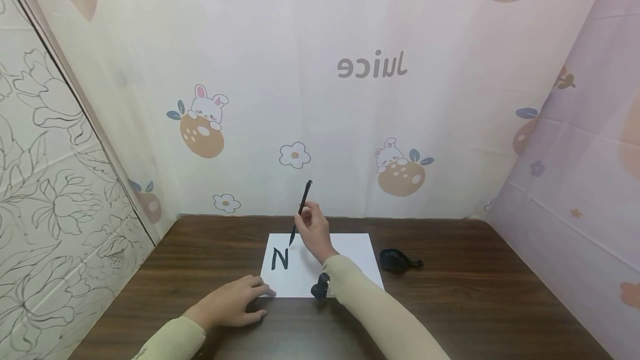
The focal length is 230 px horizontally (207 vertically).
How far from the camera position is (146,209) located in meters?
0.611

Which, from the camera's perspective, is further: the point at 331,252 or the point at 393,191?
the point at 393,191

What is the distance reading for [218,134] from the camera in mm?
593

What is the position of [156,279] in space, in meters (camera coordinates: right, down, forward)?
(-0.375, 0.266, 0.563)

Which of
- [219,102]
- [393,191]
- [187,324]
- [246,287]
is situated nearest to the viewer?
[187,324]

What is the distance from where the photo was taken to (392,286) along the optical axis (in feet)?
1.783

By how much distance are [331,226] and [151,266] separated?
0.509 meters

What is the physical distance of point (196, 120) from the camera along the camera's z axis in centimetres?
58.1

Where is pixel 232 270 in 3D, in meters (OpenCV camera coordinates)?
(-0.200, 0.252, 0.587)

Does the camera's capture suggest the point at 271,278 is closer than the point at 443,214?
Yes

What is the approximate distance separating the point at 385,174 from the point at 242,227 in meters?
0.474

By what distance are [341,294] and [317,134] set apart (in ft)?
1.348

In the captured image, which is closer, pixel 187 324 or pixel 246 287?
pixel 187 324

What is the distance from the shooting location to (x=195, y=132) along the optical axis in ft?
1.975

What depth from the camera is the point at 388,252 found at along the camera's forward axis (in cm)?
61.4

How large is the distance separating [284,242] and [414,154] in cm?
45.0

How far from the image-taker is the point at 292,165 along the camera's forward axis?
0.659 metres

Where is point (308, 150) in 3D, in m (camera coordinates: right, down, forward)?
(-0.010, -0.092, 0.627)

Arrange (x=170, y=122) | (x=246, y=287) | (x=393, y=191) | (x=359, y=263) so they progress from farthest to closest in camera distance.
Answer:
(x=359, y=263), (x=393, y=191), (x=170, y=122), (x=246, y=287)

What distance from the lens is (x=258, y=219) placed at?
767mm

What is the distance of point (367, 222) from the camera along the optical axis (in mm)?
742

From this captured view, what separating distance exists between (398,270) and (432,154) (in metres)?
0.346

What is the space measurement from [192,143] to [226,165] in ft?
0.350
